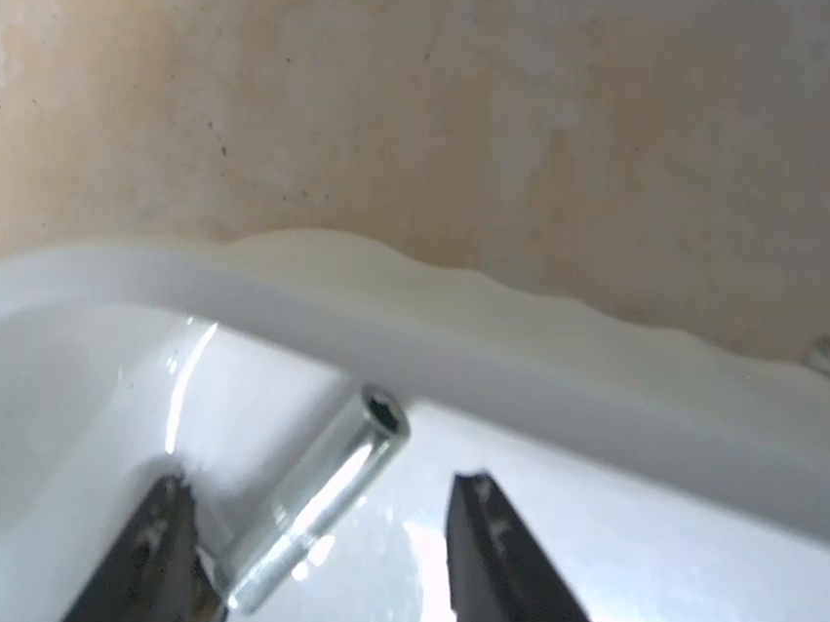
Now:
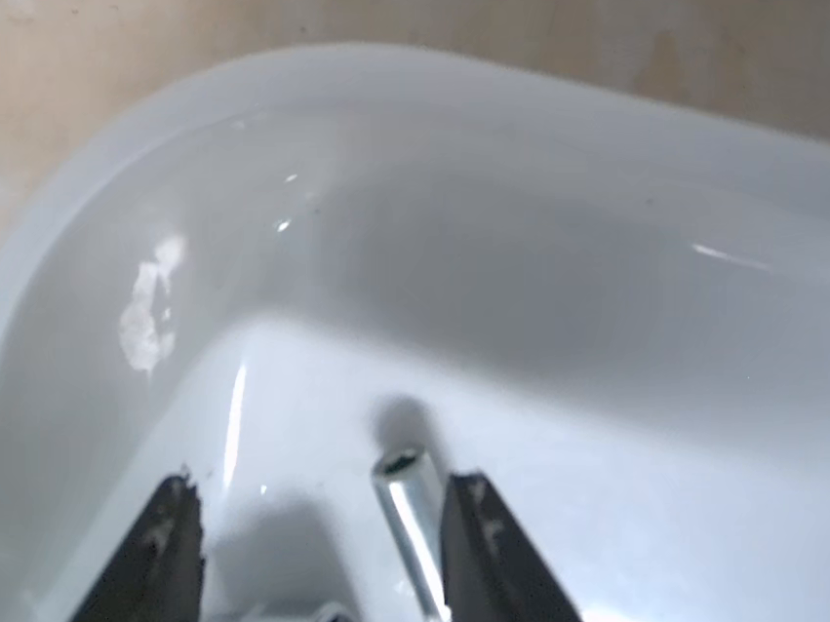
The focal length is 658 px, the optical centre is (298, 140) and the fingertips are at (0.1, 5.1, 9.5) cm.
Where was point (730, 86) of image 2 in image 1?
[625, 185]
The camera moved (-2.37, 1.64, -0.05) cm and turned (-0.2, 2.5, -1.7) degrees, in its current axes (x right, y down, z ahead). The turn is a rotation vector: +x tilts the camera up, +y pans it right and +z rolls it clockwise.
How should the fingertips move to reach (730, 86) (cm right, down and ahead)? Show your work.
In image 1: (625, 185)
Lens distortion: small
Without the rotation = (625, 185) rotated by (0.2, -2.5, 1.7) degrees = (588, 191)
Shift in x = 588 - 730 = -142 px
Pixels from centre = 588 - 298 = 290 px
Depth = (focal length * move right - pixels from centre * move ahead) / shift = (658 * (-2.37) - 290 * (-0.05)) / (-142) = (-1559.46 - (-14.5)) / (-142) = -1544.96 / (-142) = 10.9 cm
Right of the camera = (x - centre x) * depth / focal length = (730 - 298) * 10.9 / 658 = 7.2 cm
Down from the camera = (y - centre y) * depth / focal length = (86 - 140) * 10.9 / 658 = -0.9 cm
From the fingertips = (right, down, depth) - fingertips = (7.2, -0.9, 10.9) - (0.1, 5.1, 9.5) = (7.1, -6.0, 1.4) cm
Between the fingers? no
